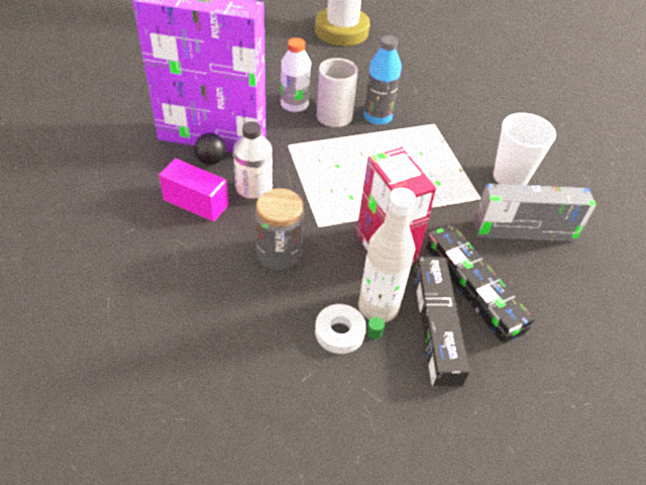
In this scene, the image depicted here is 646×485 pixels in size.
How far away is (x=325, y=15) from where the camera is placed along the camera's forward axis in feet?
4.608

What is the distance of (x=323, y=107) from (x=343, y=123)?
53 millimetres

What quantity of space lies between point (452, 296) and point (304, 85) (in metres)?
0.527

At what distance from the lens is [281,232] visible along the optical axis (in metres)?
0.890

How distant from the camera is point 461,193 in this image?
109.9 cm

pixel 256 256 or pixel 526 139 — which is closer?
pixel 256 256

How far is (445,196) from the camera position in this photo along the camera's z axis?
1.091 m

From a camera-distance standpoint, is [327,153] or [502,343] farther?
[327,153]

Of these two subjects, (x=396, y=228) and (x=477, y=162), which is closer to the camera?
(x=396, y=228)

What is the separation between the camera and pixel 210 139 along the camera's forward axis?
1070 mm

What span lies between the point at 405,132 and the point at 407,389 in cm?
54.9

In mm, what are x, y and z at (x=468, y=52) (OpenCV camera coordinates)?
(331, -431, 1403)

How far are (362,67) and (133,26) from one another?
0.530 meters

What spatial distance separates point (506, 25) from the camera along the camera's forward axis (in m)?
1.489

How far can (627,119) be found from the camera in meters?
1.270

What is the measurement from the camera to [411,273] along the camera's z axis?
3.195 ft

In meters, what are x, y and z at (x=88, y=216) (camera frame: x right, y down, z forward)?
(-0.387, -0.042, 1.011)
